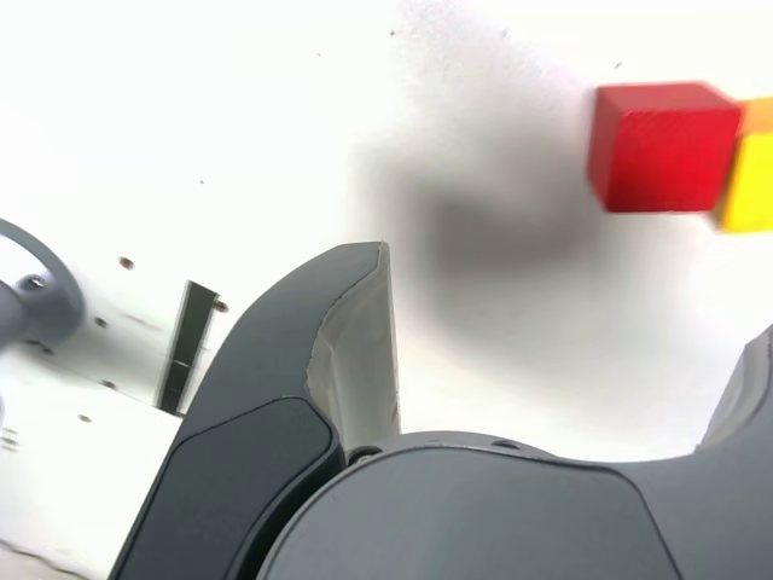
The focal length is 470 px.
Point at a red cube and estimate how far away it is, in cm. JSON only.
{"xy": [664, 138], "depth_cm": 17.2}
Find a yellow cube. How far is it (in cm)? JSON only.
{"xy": [747, 208], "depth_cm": 18.5}
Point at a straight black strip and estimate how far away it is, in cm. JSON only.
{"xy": [199, 299], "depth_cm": 30.2}
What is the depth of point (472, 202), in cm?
23.6
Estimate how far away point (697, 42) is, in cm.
18.2
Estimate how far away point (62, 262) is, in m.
0.301
